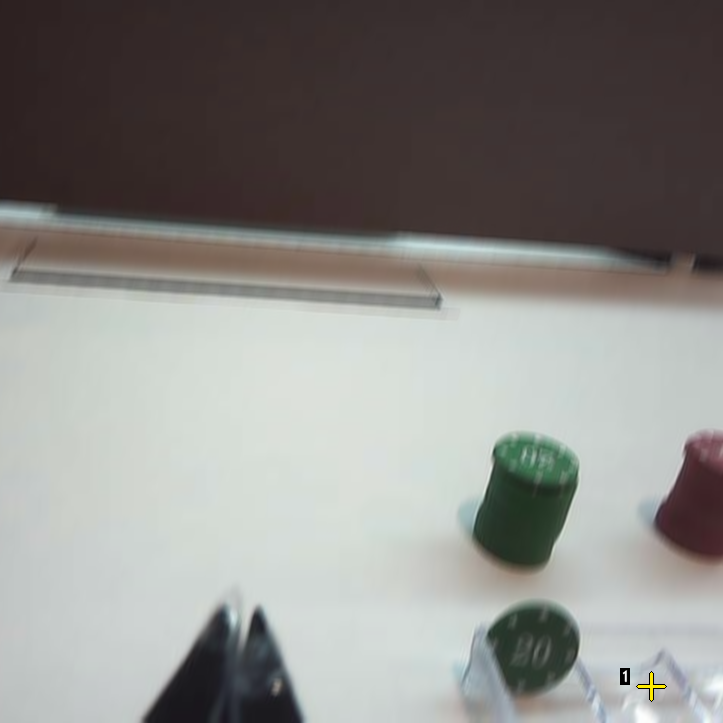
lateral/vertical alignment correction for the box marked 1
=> Right: 6.0 in, down: 6.9 in.
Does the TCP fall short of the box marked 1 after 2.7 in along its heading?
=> Yep.
